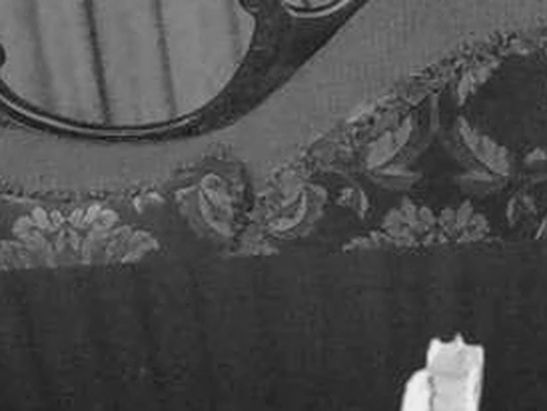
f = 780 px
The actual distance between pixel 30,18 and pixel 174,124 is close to 0.71 m.
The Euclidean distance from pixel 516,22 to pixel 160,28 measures 1.01 m.
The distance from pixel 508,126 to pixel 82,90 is 1.27 m.
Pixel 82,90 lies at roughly 2.20 m from the camera.
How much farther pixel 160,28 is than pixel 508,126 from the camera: 0.84 m.
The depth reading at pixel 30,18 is 2.17 m.
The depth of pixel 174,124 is 1.68 m.
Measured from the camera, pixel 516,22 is 1.48 m away.
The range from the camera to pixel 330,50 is 1.59 m.
